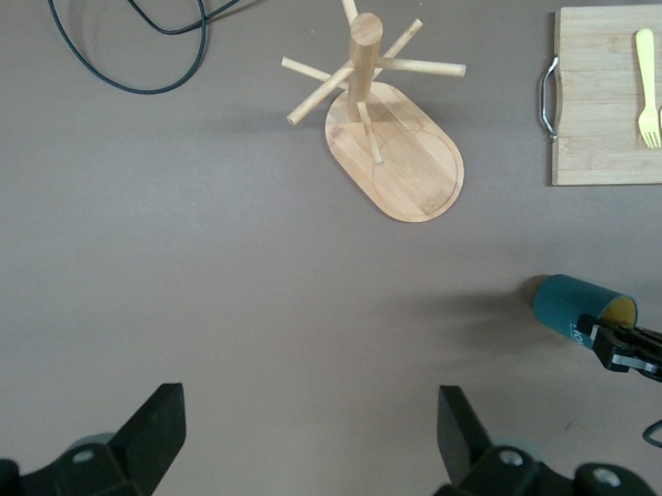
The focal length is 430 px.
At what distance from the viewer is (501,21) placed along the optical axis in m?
0.59

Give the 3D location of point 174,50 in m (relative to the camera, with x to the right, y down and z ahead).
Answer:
(-0.219, -0.277, 0.603)

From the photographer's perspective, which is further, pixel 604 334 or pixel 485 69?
pixel 485 69

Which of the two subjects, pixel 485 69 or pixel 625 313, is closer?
pixel 625 313

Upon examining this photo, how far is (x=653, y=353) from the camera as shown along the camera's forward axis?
1.315 feet

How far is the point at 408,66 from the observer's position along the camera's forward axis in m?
0.37

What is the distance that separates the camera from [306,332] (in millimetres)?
633

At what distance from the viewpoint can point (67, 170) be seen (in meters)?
0.62

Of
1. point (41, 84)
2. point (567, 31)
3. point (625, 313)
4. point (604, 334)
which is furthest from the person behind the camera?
point (41, 84)

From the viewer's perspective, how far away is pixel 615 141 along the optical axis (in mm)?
581

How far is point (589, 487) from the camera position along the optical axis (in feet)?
0.30

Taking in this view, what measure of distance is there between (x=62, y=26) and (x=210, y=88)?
0.22m

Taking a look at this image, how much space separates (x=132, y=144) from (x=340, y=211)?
0.31 meters

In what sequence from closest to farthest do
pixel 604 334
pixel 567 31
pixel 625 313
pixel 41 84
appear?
pixel 604 334 → pixel 625 313 → pixel 567 31 → pixel 41 84

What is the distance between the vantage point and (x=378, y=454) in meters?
0.65

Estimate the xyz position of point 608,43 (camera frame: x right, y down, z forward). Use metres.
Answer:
(0.375, -0.276, 0.570)

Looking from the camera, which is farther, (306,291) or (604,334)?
(306,291)

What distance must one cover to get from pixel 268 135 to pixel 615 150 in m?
0.48

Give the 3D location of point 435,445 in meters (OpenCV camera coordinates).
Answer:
(0.158, 0.298, 0.643)

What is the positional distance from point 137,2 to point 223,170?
25.9 centimetres

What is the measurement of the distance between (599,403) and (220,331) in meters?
0.57

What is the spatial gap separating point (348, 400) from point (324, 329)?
11.4 centimetres

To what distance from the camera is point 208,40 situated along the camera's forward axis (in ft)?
1.97
